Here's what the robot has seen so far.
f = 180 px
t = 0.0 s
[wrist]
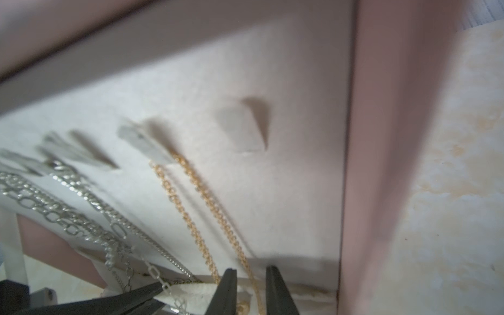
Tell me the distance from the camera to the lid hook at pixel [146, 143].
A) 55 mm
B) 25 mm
A

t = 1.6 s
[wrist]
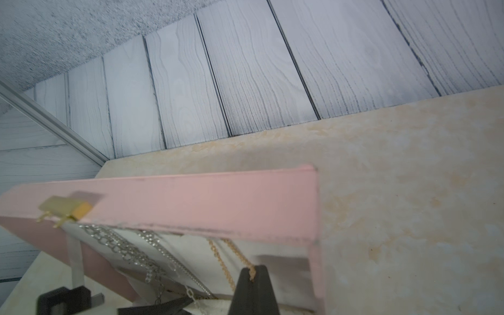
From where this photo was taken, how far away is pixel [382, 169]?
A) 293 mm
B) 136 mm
A

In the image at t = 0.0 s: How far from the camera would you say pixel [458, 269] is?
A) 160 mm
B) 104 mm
A

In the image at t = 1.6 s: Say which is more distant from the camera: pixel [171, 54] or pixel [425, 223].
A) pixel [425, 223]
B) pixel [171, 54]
B

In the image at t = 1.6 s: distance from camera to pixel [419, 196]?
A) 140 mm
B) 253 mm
B

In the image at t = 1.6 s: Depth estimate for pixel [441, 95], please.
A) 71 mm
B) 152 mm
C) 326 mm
C

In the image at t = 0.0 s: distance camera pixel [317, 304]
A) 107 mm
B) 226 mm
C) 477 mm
A

